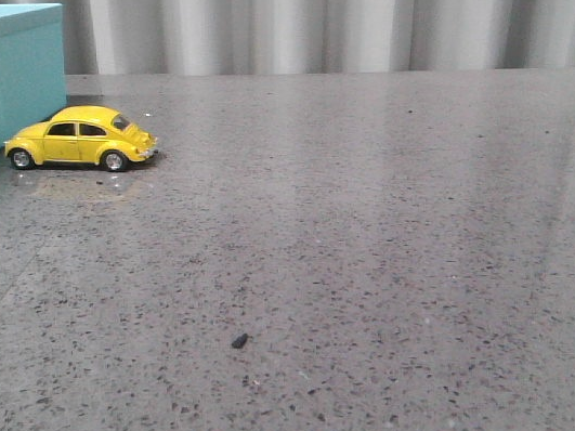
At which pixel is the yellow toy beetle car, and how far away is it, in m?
(103, 135), 0.379 m
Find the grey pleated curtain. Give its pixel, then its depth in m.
(127, 8), 0.714 m
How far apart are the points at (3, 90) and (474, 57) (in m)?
0.58
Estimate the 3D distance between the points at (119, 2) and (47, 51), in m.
0.23
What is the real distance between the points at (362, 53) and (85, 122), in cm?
45.8
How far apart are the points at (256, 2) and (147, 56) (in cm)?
17.3
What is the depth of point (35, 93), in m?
0.49
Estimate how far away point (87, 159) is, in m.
0.38
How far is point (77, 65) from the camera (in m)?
0.80
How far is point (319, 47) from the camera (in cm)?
79.4
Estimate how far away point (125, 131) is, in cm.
38.7
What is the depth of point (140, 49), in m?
0.74
